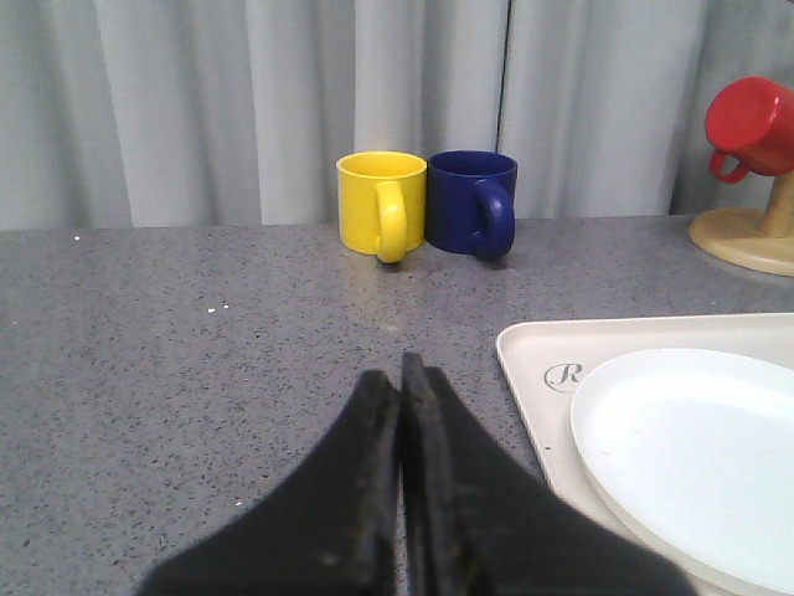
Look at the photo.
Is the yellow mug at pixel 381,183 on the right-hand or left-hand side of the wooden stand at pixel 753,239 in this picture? left
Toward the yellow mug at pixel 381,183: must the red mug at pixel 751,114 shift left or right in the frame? left
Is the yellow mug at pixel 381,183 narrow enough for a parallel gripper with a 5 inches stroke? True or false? true
